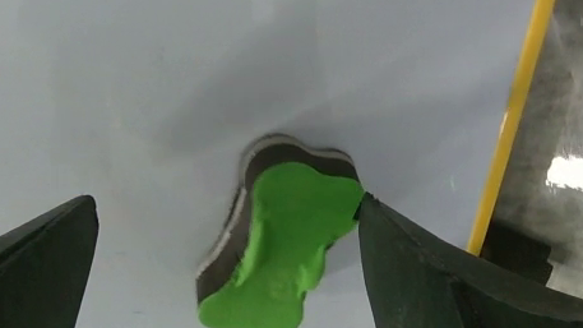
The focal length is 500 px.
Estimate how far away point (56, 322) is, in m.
0.117
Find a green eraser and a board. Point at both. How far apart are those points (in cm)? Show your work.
Green eraser: at (300, 193), depth ≈ 15.0 cm
Board: at (52, 29), depth ≈ 13.7 cm
Difference across the image ≈ 8.3 cm
Depth difference = 15.0 − 13.7 = 1.3 cm
Straight-line distance = √(difference across the image² + depth difference²) = √(8.3² + 1.3²) = 8.4 cm
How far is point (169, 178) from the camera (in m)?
0.164
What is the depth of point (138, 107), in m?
0.151
